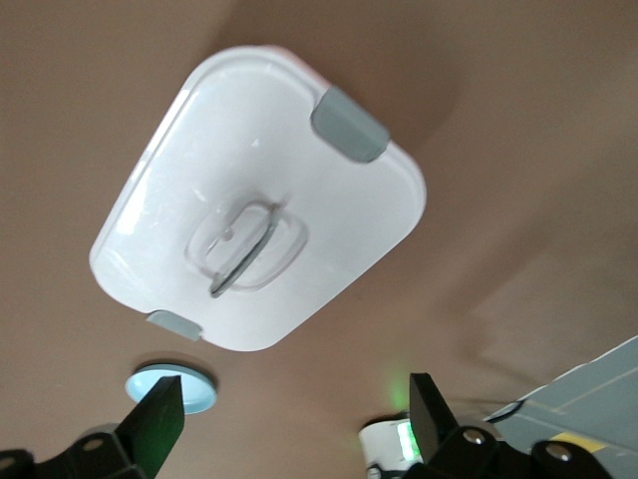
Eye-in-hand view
Query: Sideways, where's the box seen at (260, 239) compared to the fingertips? A rough figure will do.
Result: Approximately 0.04 m to the left.
